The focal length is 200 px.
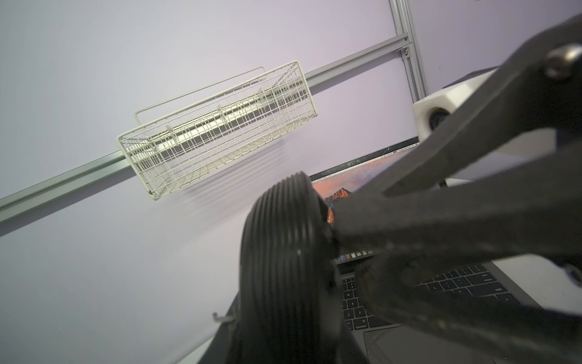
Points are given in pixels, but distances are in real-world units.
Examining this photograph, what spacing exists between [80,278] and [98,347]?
138 millimetres

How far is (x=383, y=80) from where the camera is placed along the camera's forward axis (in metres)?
0.573

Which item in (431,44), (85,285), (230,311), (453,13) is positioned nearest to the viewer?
(230,311)

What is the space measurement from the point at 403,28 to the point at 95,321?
952mm

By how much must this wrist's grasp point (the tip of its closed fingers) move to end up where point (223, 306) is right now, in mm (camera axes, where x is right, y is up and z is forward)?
(-145, -227, 380)

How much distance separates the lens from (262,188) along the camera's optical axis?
48.4 centimetres

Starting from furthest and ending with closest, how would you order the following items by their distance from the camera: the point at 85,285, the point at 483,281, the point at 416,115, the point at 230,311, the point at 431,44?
the point at 431,44 > the point at 85,285 > the point at 483,281 > the point at 416,115 > the point at 230,311

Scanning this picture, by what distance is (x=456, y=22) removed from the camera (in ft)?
1.555

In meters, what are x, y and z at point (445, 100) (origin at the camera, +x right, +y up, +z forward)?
(0.088, 0.041, 0.112)

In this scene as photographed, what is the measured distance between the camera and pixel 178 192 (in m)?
0.422

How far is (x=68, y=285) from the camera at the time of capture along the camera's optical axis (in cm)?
37.3

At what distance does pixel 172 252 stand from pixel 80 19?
0.415 meters

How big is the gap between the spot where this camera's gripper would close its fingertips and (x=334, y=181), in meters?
0.365

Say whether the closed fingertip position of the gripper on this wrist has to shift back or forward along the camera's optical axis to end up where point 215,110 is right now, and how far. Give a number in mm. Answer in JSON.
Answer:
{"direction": "forward", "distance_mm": 313}

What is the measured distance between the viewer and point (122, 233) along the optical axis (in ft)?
1.295

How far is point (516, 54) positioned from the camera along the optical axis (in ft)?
0.189

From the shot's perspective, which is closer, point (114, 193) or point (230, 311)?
point (230, 311)

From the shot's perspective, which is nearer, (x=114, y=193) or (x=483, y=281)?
(x=483, y=281)

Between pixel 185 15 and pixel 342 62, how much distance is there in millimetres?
346

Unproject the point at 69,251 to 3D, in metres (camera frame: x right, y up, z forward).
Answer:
(-0.393, -0.122, 0.369)

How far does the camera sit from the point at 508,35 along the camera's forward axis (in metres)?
0.415

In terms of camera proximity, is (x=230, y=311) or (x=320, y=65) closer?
(x=230, y=311)

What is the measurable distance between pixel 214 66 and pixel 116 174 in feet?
0.881

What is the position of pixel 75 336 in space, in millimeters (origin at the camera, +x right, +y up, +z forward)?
(-398, -277, 384)

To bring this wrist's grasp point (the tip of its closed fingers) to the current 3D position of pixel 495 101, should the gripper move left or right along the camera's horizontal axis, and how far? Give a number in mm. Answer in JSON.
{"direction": "right", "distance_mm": 55}

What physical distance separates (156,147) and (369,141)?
51.2 centimetres

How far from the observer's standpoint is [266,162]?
48.1 centimetres
